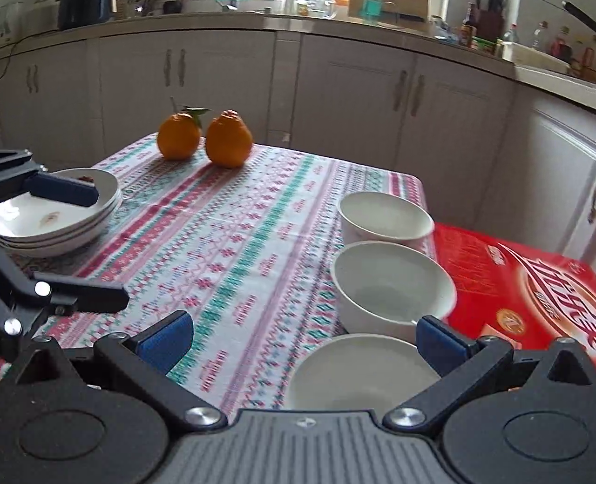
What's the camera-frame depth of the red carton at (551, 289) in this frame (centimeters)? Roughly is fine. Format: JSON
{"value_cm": 38}
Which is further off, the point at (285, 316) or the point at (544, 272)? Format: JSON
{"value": "point at (544, 272)"}
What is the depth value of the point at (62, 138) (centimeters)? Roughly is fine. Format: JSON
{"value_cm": 133}
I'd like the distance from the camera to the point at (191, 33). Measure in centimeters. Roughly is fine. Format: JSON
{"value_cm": 103}
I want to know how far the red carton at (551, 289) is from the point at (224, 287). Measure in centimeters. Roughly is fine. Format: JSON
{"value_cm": 43}
